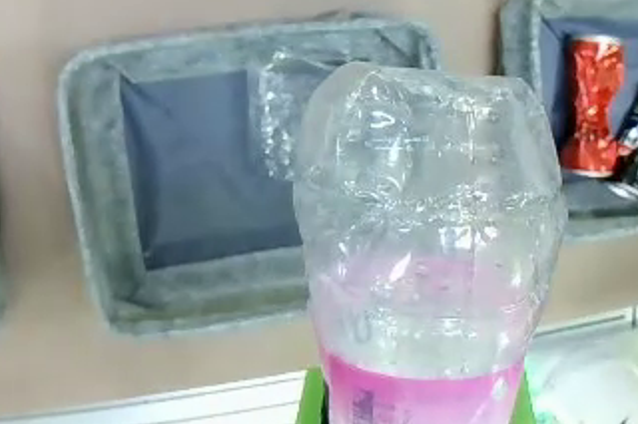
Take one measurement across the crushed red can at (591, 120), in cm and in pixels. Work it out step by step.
Physical span: about 12.6 cm
Edges: (588, 176), (596, 37)
Span in pixels = sqrt((596 - 588)^2 + (176 - 37)^2) = 139 px
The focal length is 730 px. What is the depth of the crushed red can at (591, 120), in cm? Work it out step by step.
Distance = focal length * physical span / span in pixels = 730 * 12.6 / 139 = 66.2 cm
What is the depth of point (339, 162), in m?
0.10
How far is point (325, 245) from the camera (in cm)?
10.5
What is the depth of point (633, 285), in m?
0.74
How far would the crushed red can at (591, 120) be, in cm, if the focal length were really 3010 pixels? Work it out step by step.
Distance = focal length * physical span / span in pixels = 3010 * 12.6 / 139 = 272.8 cm
